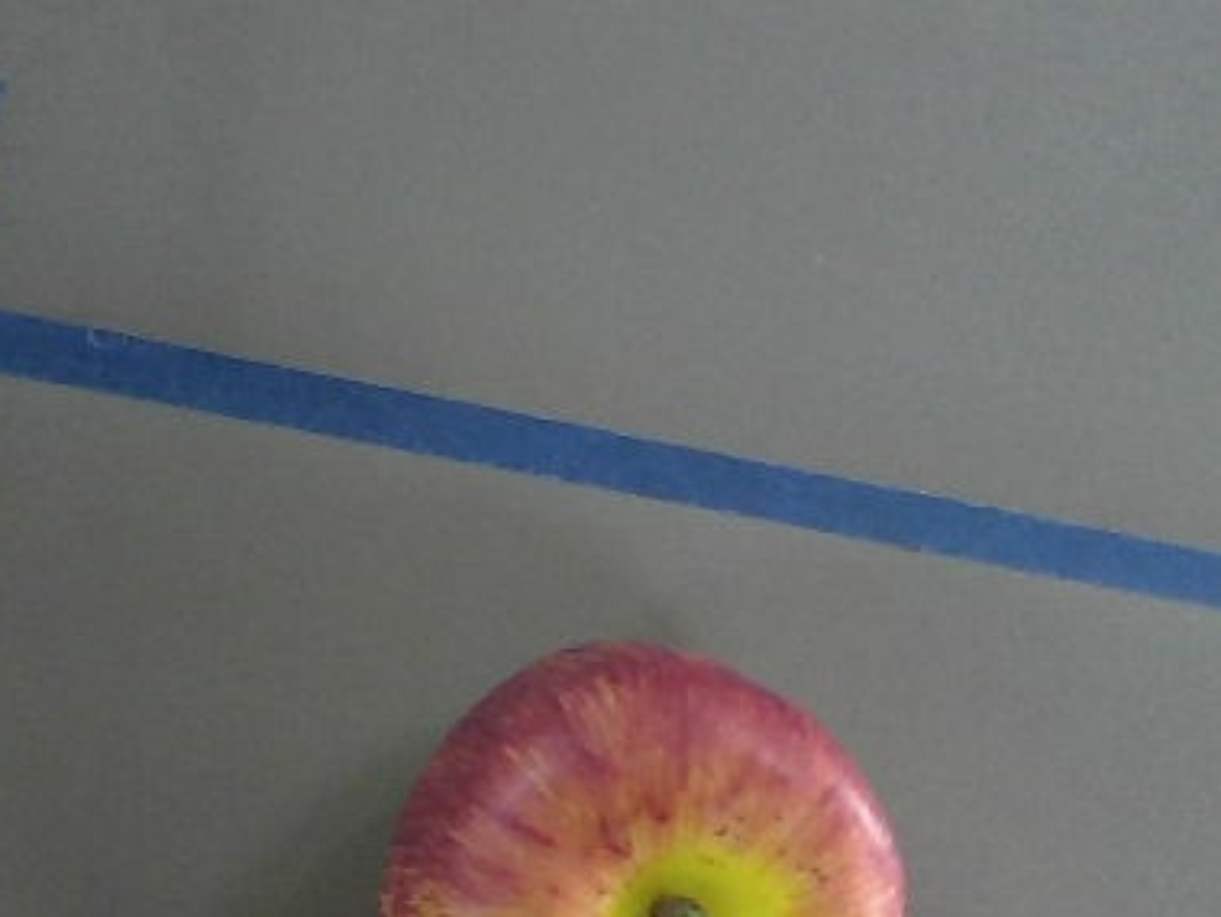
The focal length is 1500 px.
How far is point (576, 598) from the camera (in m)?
0.24
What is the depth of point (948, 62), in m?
0.26
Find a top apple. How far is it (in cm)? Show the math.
Location: (644, 883)
Endpoints: (381, 895), (901, 872)
Span in the image = sqrt((901 - 381)**2 + (895 - 872)**2) = 521 px
True span ~ 7.0 cm
Depth = focal length * true span / span in the image = 1500 * 7.0 / 521 = 20.2 cm
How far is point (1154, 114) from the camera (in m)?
0.26
